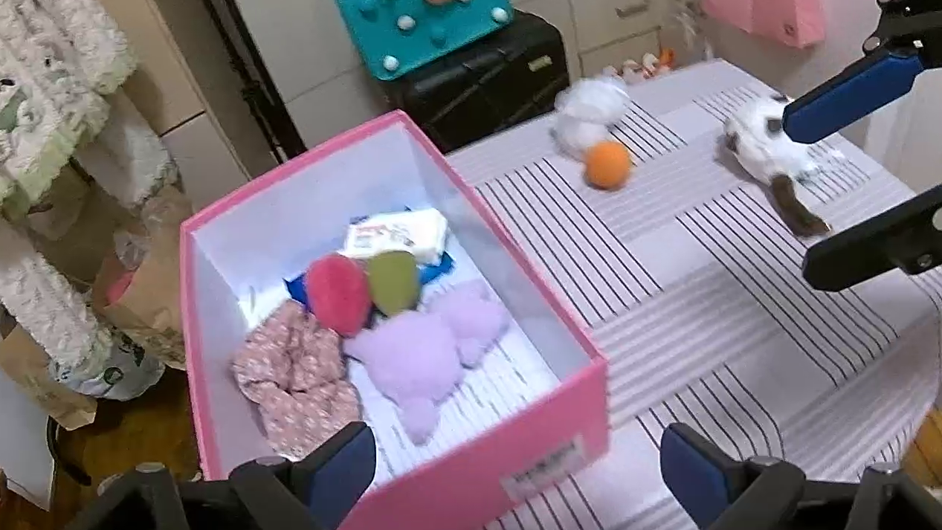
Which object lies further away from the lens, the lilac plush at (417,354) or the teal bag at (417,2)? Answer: the teal bag
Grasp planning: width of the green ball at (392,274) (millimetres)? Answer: 37 mm
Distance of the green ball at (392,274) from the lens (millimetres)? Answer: 399 mm
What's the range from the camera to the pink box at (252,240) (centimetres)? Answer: 43 cm
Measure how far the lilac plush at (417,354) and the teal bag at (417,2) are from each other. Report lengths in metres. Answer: 0.76 m
